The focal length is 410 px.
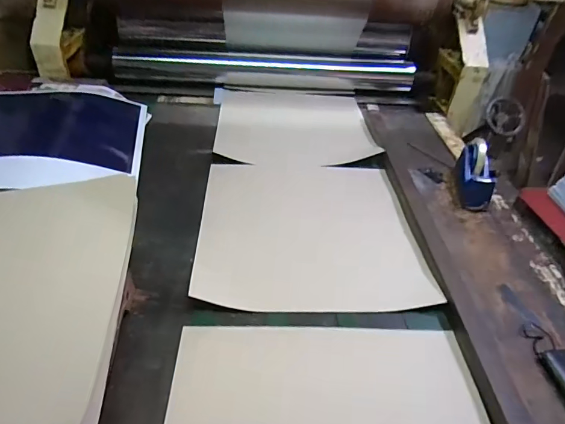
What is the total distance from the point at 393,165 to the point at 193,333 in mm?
635

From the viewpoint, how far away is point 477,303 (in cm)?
69.7

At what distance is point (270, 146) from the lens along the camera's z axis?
113.9 centimetres

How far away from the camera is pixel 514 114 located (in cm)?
127.8

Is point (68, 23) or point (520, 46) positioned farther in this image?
point (520, 46)

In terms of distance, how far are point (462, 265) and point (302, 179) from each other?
44.5 centimetres

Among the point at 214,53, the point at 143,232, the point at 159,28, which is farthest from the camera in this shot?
the point at 214,53

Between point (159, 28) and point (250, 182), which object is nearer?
point (250, 182)

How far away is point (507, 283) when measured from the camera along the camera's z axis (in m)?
0.768

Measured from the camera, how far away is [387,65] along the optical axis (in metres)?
1.433

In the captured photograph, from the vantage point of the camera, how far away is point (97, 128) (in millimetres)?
1085

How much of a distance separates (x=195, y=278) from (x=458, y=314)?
44.8cm

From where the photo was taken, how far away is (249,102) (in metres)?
1.330

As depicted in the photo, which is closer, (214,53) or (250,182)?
(250,182)

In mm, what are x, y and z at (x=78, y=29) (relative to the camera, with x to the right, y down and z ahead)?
(-594, -530, 1181)

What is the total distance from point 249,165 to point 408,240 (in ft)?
1.496

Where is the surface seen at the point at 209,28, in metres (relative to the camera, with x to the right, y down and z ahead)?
(-0.257, -0.646, 1.425)

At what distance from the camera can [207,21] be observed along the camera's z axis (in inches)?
55.64

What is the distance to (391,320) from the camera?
0.711 metres

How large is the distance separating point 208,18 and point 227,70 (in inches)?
7.09

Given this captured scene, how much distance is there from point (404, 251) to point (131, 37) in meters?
1.086

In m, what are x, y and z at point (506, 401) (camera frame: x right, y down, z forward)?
(0.305, 0.259, 0.554)

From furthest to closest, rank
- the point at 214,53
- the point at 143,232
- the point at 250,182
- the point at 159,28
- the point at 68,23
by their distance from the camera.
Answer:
the point at 214,53 > the point at 159,28 > the point at 68,23 > the point at 250,182 > the point at 143,232
